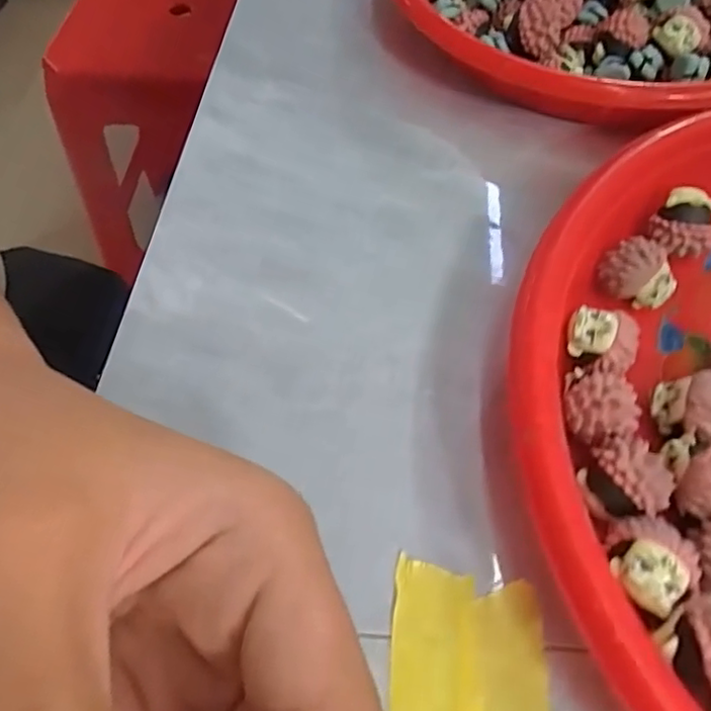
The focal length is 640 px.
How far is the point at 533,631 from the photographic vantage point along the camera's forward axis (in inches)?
5.99

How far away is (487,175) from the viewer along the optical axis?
0.750 feet

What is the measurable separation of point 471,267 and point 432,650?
0.363 feet

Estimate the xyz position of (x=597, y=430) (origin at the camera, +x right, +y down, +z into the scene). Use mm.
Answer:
(62, 19, 161)

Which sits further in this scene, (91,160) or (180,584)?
(91,160)

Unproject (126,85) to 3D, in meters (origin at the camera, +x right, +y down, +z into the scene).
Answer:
(-0.291, -0.345, 0.798)

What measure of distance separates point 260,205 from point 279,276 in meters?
0.034

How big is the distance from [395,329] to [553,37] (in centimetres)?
13.1

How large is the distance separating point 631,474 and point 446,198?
117 millimetres

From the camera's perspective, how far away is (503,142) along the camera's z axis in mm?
237

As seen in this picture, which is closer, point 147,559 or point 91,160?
point 147,559

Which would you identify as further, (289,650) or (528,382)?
(528,382)

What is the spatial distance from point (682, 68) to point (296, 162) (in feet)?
0.467

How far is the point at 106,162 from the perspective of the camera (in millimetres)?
878

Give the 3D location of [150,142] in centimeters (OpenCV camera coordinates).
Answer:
(-27.2, -28.5, 83.7)

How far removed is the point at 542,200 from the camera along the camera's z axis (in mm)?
218

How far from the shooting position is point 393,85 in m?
0.259

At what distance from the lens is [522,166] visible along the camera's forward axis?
228mm

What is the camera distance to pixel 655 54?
219 mm

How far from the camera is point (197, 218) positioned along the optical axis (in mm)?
221

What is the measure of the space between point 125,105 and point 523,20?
722mm

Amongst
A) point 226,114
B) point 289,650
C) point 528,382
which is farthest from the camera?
point 226,114

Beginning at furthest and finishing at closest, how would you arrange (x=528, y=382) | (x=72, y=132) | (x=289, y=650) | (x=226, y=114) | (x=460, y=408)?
(x=72, y=132)
(x=226, y=114)
(x=460, y=408)
(x=528, y=382)
(x=289, y=650)
